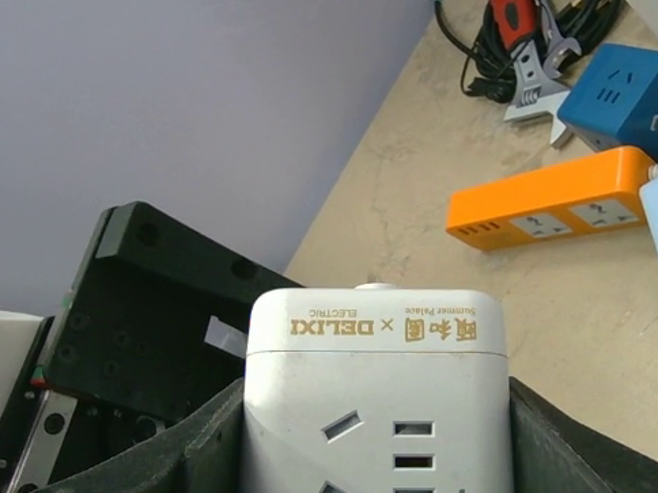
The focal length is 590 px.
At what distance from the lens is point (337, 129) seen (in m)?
0.744

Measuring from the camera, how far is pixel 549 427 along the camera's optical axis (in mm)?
101

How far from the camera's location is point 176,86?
0.670 m

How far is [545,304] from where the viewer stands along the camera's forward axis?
40.6 centimetres

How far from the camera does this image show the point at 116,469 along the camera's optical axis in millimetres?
78

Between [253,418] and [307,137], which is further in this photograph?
[307,137]

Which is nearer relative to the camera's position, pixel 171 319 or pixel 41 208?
pixel 171 319

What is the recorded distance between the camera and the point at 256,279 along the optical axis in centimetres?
20.9

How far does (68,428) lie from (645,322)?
0.312 metres

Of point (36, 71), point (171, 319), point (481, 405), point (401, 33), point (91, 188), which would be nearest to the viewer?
point (481, 405)

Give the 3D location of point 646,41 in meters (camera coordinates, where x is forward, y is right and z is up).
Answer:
(0.423, 0.238, 0.154)

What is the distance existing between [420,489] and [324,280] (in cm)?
56.5

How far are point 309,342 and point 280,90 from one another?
62.4 cm

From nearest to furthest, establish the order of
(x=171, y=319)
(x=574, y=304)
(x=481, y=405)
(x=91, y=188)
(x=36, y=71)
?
1. (x=481, y=405)
2. (x=171, y=319)
3. (x=574, y=304)
4. (x=36, y=71)
5. (x=91, y=188)

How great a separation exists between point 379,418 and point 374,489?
0.042 ft

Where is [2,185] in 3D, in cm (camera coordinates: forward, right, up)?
(64.7, -33.7, 6.3)

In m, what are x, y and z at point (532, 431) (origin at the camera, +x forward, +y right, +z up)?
(0.100, 0.036, -0.033)

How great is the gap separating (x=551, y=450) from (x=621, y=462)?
17mm

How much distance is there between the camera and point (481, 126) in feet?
1.794

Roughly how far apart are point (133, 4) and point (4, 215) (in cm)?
25.9

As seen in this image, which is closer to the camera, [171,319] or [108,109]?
[171,319]

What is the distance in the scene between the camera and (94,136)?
65.9cm

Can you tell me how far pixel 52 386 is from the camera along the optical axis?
0.180 metres
